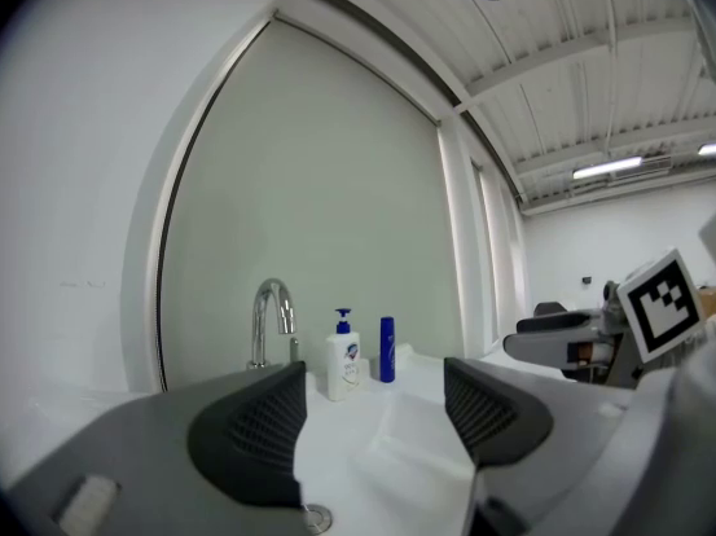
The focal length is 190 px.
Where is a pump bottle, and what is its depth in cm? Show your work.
Location: (341, 360)
Edges: (326, 354), (359, 354)
Span in pixels = 359 - 326 = 33 px
Physical span ≈ 7.0 cm
Depth = focal length · physical span / span in pixels = 190 · 7.0 / 33 = 40.3 cm
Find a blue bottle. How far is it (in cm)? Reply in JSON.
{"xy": [385, 348], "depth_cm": 49.6}
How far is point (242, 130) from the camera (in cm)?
48.5
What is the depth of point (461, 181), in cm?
137.1
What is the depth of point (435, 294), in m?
1.081
